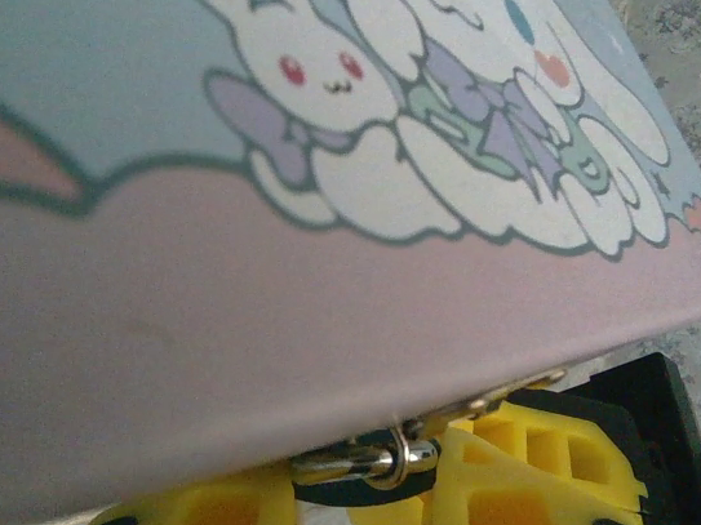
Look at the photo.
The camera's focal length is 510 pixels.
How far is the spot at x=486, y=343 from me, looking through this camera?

Roughly 0.060 metres

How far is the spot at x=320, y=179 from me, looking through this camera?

Roughly 0.055 metres

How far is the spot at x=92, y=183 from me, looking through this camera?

Roughly 0.042 metres

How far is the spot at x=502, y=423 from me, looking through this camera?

Roughly 0.115 metres

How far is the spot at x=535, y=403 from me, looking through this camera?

Roughly 0.120 metres

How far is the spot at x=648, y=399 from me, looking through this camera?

Roughly 0.142 metres

